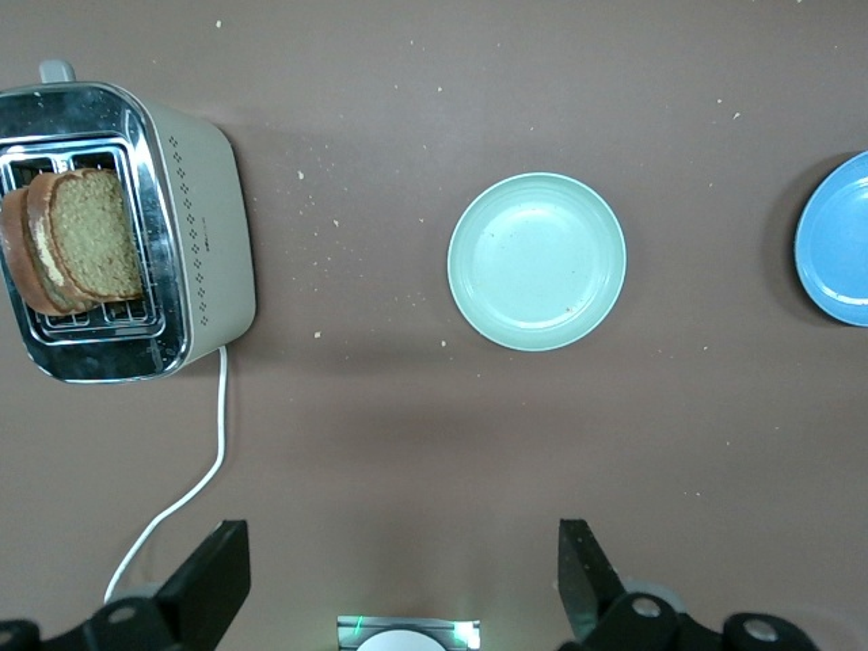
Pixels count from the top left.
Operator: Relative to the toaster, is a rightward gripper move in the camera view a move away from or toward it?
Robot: away from
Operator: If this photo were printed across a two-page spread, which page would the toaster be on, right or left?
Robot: left
